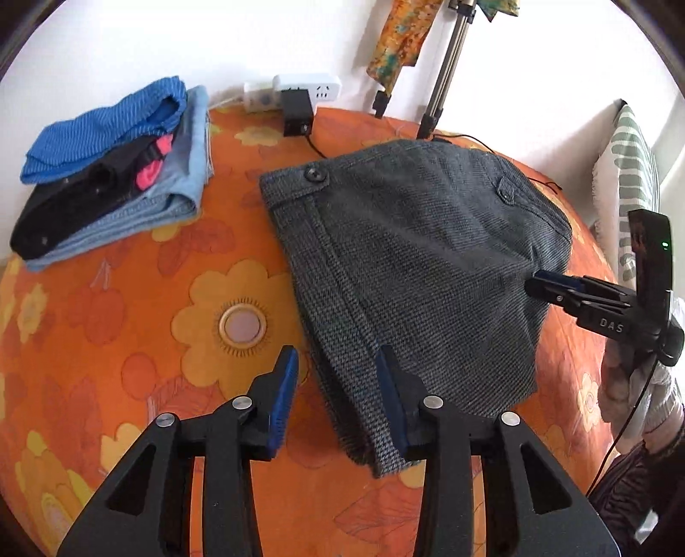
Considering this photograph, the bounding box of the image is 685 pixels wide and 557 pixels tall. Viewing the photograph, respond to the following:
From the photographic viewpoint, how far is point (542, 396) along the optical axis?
17.2 centimetres

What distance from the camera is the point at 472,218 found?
23.1 cm

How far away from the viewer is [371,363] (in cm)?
14.2

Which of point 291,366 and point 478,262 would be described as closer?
point 291,366

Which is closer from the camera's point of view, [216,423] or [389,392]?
[216,423]

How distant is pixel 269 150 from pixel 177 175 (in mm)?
128

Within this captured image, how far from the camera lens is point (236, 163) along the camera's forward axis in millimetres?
254

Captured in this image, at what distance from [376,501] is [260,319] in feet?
0.46

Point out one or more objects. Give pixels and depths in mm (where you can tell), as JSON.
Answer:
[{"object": "grey houndstooth pants", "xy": [411, 266], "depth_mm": 186}, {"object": "orange flowered bedspread", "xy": [128, 326], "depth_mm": 146}, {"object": "striped pillow", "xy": [629, 180]}, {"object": "black adapter", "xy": [295, 103], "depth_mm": 270}]

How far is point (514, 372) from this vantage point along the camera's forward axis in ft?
0.51

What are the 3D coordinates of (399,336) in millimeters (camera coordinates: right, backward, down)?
(39, -160, 33)

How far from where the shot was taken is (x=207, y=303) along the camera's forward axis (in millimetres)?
168

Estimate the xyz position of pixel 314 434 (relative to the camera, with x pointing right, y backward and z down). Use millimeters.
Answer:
(-14, -137, 89)

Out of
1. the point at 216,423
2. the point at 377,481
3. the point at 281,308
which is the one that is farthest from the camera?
the point at 281,308

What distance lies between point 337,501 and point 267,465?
0.154 ft

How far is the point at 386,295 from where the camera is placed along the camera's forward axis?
0.565ft

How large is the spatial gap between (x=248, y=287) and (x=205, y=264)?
0.04 meters

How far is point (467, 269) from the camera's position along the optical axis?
0.19 m
